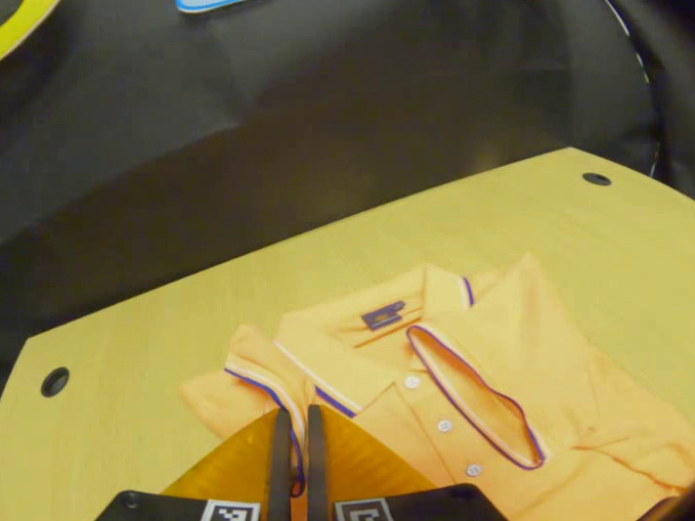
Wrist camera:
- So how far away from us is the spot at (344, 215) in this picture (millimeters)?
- 492 millimeters.
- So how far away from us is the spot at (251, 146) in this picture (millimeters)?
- 379 millimeters.
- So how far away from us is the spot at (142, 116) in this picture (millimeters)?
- 307 millimeters.
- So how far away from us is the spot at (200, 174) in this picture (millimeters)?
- 374 millimeters.
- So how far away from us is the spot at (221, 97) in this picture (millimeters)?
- 331 millimeters.
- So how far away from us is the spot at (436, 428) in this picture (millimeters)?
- 186 millimeters.
